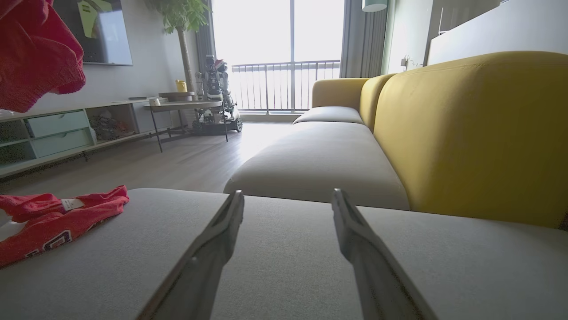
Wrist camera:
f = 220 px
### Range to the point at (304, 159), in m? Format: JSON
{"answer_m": 0.769}

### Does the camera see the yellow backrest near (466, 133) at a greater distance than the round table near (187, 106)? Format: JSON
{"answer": false}

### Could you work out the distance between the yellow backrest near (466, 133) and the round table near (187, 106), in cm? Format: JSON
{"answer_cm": 226.2}

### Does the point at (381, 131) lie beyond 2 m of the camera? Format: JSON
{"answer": false}

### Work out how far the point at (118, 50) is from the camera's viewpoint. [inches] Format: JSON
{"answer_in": 88.5}

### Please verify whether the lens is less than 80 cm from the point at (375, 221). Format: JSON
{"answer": true}

